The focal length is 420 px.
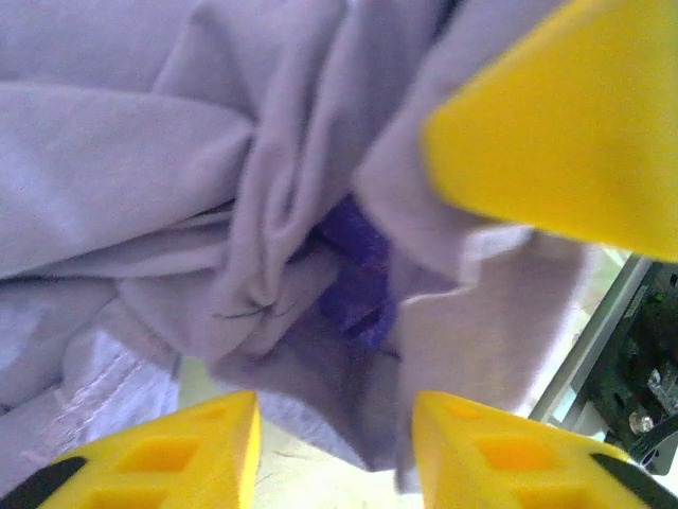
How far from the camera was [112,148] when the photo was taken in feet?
0.350

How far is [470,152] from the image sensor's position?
0.211 ft

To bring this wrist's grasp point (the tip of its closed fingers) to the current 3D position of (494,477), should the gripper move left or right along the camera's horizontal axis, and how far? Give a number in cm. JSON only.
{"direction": "right", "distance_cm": 2.2}

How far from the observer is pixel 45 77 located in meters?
0.120

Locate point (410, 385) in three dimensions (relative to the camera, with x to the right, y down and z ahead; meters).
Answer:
(0.017, 0.028, 0.091)

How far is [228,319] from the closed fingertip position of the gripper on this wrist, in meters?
0.037

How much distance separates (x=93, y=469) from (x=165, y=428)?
0.013 m

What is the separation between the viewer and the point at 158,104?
11.1 centimetres

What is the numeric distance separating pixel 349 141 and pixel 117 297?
0.272 feet

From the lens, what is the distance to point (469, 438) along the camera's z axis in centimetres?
6.8

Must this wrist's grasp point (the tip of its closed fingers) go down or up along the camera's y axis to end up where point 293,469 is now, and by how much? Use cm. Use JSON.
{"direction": "down", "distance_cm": 4.9}

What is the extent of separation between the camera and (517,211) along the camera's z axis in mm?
63

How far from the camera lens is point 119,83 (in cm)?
12.4

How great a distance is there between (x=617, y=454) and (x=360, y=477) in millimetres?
132

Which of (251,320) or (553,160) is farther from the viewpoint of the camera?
(251,320)

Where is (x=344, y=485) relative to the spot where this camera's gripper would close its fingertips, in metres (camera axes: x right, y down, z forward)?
(0.004, 0.059, 0.078)

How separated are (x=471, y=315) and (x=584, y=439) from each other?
0.094 ft

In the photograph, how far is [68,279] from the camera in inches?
4.72

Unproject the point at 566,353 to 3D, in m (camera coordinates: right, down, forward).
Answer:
(0.147, 0.062, 0.260)

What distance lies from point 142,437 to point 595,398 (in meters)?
0.276

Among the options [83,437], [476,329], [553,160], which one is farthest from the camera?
[83,437]

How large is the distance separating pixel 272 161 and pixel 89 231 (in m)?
0.051

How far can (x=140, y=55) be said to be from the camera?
0.126 metres

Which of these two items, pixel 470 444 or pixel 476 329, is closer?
pixel 470 444

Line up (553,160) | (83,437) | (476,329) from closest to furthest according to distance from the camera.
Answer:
(553,160) < (476,329) < (83,437)

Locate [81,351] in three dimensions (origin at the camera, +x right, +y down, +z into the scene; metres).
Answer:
(-0.070, 0.026, 0.114)

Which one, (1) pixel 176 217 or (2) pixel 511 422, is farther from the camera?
(1) pixel 176 217
